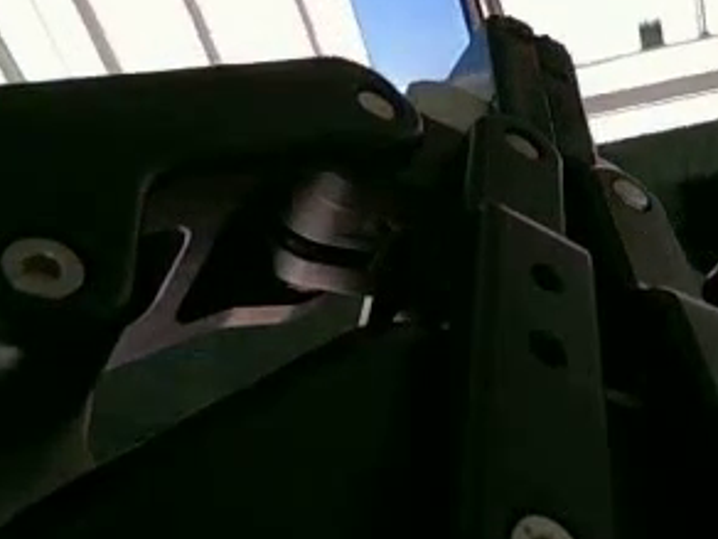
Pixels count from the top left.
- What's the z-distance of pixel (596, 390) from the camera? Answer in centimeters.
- 8.3 centimeters
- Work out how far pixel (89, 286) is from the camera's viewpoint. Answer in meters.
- 0.076 meters
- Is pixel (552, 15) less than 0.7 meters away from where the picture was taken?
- Yes
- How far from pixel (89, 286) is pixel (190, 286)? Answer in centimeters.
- 2.8 centimeters
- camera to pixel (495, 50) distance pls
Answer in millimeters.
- 147 millimeters
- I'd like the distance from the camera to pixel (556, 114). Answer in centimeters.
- 13.7 centimeters
